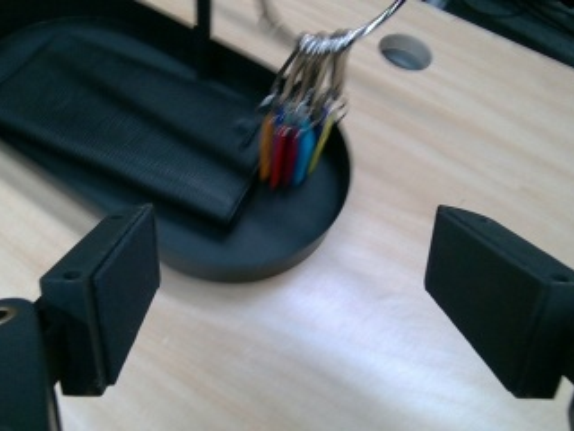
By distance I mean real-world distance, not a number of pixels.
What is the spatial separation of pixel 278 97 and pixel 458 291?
167 millimetres

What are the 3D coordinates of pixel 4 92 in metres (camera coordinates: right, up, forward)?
(-0.189, 0.082, 0.246)

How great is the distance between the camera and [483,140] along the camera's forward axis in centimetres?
32.4

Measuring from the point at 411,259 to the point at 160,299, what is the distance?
160 millimetres

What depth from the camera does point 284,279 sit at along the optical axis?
0.24 metres

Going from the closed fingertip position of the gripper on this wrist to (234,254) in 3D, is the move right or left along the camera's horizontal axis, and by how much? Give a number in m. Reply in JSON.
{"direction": "left", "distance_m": 0.034}

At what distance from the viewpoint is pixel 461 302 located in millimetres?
94

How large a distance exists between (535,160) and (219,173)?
0.25 meters

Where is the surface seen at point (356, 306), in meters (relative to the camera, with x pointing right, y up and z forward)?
(0.041, -0.055, 0.239)

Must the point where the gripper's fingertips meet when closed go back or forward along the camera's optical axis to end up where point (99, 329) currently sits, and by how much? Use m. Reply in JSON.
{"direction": "back", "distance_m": 0.044}

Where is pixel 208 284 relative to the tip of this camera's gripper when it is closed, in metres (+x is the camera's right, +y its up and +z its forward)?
(-0.048, -0.035, 0.117)

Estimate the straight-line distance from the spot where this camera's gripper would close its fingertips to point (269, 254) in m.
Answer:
0.13

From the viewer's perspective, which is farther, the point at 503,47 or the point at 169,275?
the point at 503,47

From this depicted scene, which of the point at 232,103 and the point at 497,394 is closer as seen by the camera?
the point at 497,394

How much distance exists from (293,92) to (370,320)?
0.466 ft

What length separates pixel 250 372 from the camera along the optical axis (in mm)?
210

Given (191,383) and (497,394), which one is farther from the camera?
(497,394)

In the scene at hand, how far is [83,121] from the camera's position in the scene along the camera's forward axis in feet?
0.82

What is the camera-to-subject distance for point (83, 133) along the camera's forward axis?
244mm

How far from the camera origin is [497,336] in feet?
0.27

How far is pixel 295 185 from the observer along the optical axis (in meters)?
0.27

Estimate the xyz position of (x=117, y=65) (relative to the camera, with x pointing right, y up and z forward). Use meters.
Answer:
(-0.124, 0.110, 0.277)

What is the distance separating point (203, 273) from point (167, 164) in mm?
75

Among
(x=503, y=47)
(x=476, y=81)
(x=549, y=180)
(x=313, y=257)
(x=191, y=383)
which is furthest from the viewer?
(x=503, y=47)

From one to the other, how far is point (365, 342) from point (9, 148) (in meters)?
0.24

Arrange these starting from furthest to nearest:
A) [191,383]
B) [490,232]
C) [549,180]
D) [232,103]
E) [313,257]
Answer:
1. [549,180]
2. [232,103]
3. [313,257]
4. [191,383]
5. [490,232]

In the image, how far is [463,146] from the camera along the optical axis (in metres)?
0.32
